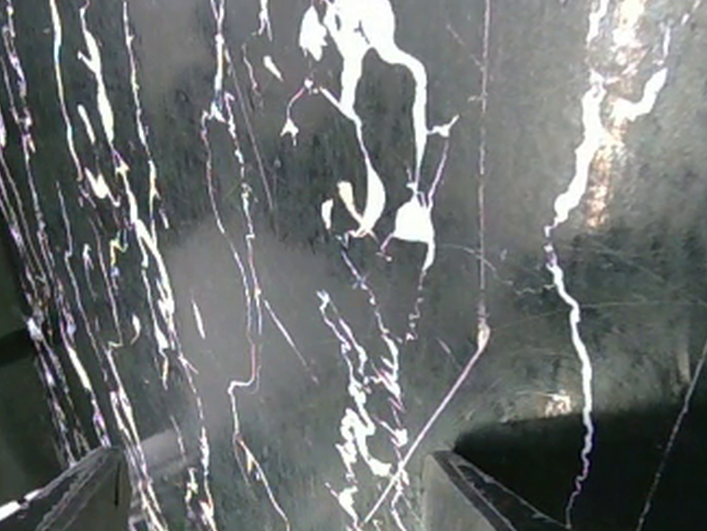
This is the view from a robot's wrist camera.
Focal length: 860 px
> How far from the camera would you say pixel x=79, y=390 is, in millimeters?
400 millimeters
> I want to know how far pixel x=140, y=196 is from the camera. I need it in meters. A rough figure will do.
0.23 meters
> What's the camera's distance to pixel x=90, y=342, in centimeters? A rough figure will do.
34 centimeters
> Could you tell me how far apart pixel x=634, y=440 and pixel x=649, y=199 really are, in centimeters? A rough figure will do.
3 centimeters
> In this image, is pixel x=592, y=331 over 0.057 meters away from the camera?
yes
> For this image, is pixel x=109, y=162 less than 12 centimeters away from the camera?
no
